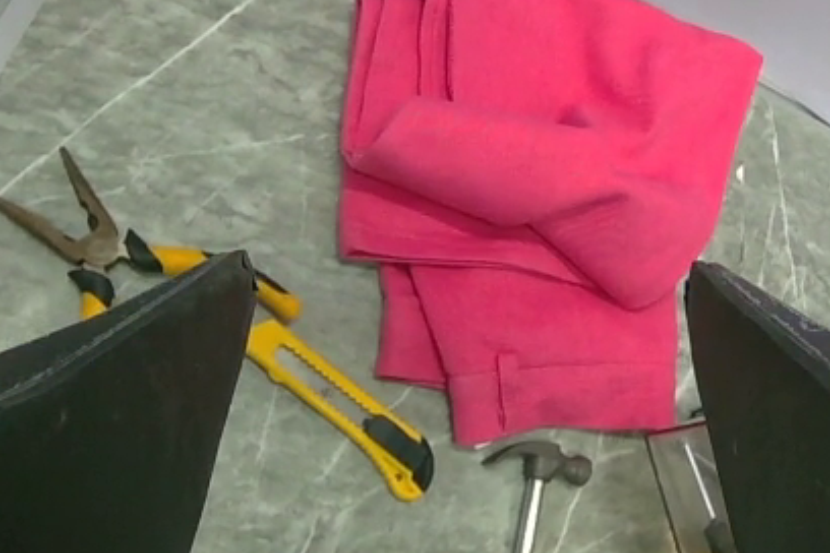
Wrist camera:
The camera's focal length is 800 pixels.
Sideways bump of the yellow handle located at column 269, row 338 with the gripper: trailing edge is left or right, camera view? right
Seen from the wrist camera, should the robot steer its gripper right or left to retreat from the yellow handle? right
